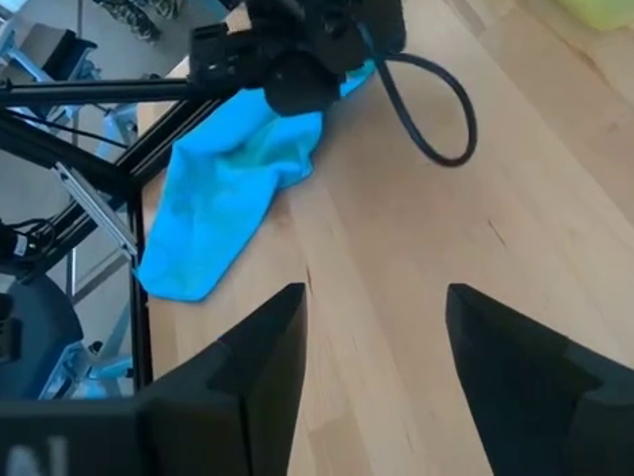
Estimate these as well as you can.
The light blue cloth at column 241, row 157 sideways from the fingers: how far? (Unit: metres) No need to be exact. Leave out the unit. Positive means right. -0.13
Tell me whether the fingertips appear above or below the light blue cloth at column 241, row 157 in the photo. below
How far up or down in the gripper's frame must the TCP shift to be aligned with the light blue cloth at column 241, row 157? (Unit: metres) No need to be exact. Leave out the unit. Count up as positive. -0.05
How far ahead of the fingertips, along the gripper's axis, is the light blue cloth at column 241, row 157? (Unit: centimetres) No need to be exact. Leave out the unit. 41
